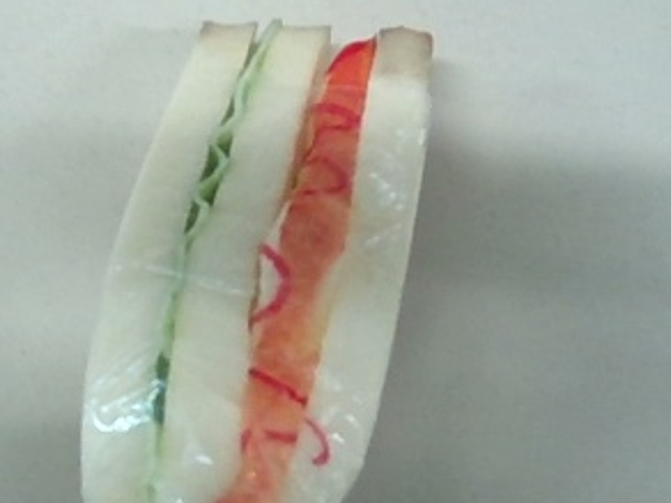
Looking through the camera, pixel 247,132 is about 6.2 inches away.
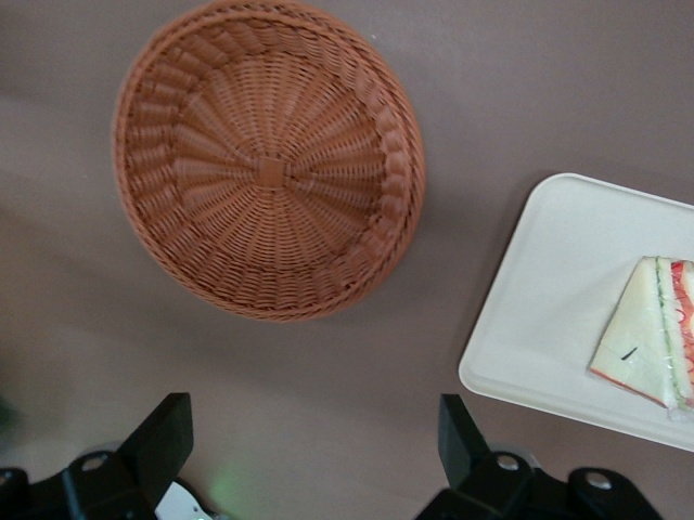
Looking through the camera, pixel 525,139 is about 15.6 inches away.
